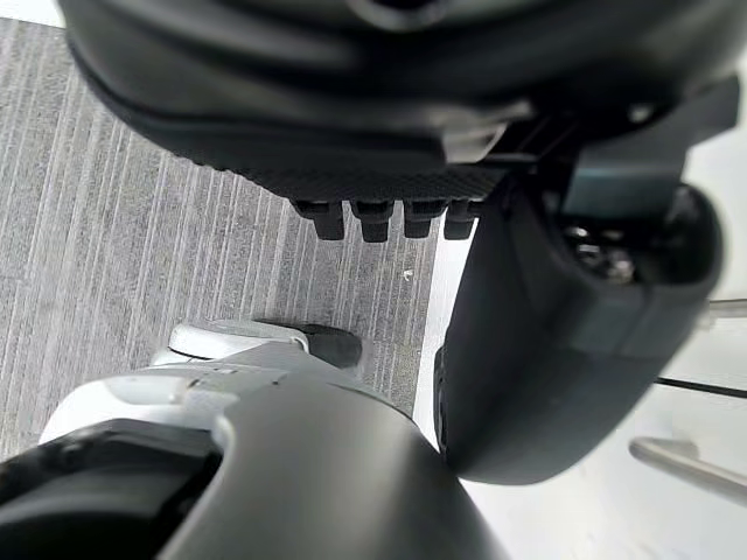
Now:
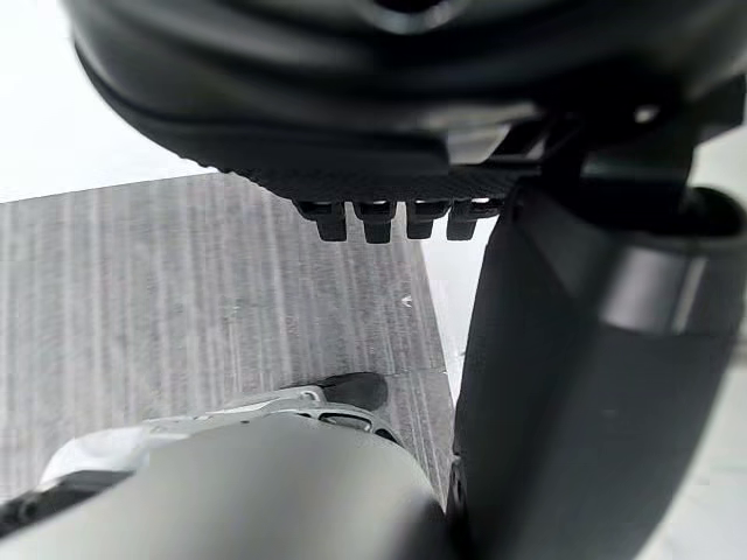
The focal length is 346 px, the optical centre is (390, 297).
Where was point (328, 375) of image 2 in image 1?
[310, 321]
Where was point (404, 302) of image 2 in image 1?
[404, 275]
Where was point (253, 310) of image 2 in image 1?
[253, 233]
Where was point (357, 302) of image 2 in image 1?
[359, 260]
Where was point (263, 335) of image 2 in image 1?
[256, 261]
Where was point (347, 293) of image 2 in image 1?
[351, 248]
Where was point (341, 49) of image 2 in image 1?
on the gripper
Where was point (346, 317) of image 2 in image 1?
[343, 271]
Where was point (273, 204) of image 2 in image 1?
hidden
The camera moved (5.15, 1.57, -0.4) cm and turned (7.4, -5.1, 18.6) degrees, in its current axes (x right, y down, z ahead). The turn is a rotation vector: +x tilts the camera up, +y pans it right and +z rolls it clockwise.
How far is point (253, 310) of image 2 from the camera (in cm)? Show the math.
Match in image 1: (253, 233)
Lens distortion: small
Corrected for the turn = (253, 233) rotated by (-7.4, 5.1, -18.6) degrees = (282, 319)
Parallax in x = 282 - 253 = 29 px
Pixels from centre = 282 - 390 = -108 px
Depth = (focal length * move right - pixels from centre * move ahead) / parallax = (346 * 5.15 - (-108) * (-0.4)) / 29 = (1781.9 - 43.2) / 29 = 1738.7 / 29 = 60.0 cm
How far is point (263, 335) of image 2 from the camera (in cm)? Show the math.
Match in image 1: (256, 261)
Lens distortion: small
Corrected for the turn = (256, 261) rotated by (-7.4, 5.1, -18.6) degrees = (292, 344)
Parallax in x = 292 - 263 = 29 px
Pixels from centre = 292 - 390 = -98 px
Depth = (focal length * move right - pixels from centre * move ahead) / parallax = (346 * 5.15 - (-98) * (-0.4)) / 29 = (1781.9 - 39.2) / 29 = 1742.7 / 29 = 60.1 cm
